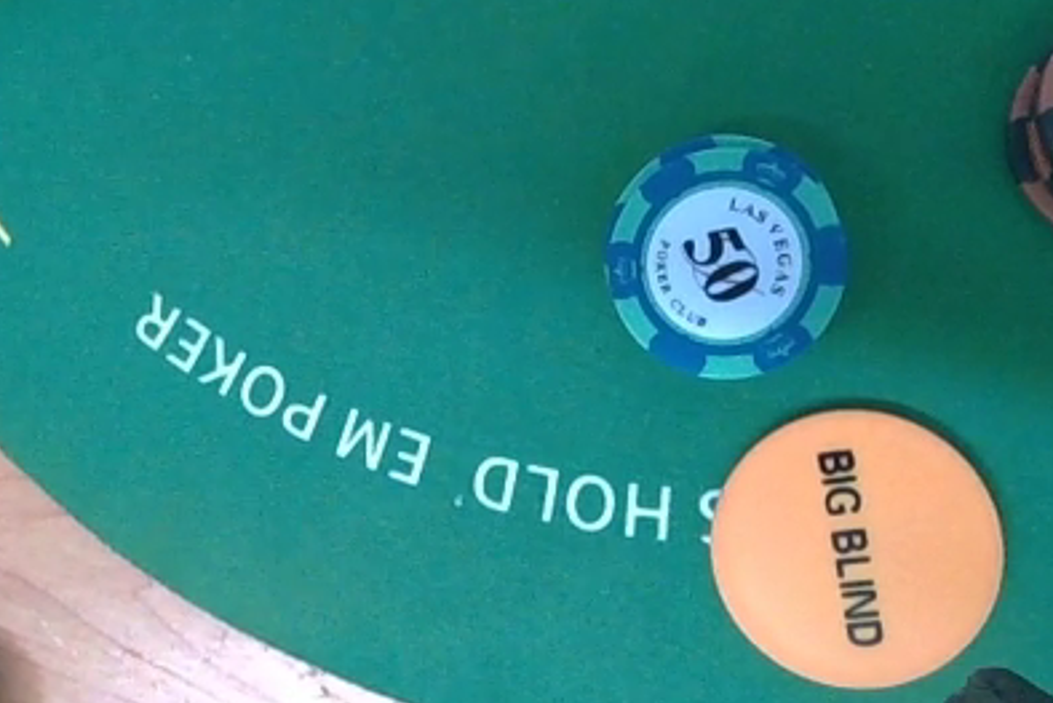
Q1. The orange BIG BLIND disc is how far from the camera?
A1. 0.183 m.

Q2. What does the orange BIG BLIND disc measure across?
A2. 0.048 m.

